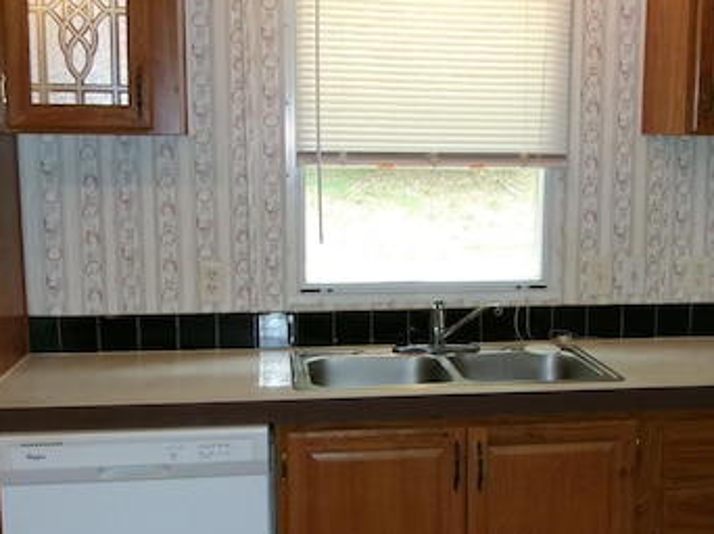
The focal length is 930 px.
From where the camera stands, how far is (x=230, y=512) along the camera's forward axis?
2275 millimetres

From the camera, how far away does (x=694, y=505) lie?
2.41 metres

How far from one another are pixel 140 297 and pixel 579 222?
140 cm

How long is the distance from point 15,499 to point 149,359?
636 mm

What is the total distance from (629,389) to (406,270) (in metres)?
0.88

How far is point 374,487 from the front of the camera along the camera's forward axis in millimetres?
2335

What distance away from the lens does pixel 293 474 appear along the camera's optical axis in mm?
2316

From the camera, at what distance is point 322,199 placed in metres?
2.92

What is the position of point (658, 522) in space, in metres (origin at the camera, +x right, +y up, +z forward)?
(0.81, -0.68, 2.41)

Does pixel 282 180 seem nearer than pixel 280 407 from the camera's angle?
No

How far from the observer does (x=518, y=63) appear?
115 inches

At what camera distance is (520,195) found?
9.81 feet

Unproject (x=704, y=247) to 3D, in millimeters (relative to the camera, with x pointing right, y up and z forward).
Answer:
(1153, 67, 3019)

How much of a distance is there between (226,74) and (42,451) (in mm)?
1235

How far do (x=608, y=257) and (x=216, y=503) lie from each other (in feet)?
4.91

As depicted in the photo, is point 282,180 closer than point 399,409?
No

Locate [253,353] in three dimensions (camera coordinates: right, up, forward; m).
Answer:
(-0.31, -0.26, 2.84)

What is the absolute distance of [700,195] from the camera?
3007 mm

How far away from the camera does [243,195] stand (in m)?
2.89

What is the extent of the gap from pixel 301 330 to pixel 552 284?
820 millimetres

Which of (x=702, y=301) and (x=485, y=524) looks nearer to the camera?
(x=485, y=524)
